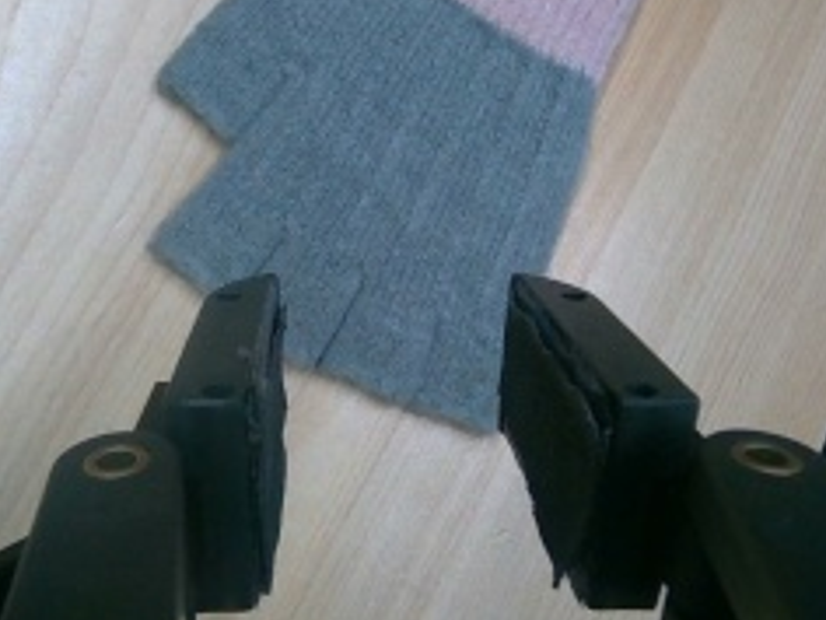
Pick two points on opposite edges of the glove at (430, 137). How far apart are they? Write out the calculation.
True span ≈ 10.7 cm
Edges: (181, 52), (572, 186)
Span in pixels = √((572 - 181)² + (186 - 52)²) = 413 px
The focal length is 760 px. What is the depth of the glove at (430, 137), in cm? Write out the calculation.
Distance = focal length · true span / span in pixels = 760 · 10.7 / 413 = 19.7 cm
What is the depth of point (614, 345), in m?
0.087
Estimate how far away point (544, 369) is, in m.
0.093
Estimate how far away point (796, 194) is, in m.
0.222
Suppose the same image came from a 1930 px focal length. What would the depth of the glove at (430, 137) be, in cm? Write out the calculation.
Distance = focal length · true span / span in pixels = 1930 · 10.7 / 413 = 50.0 cm
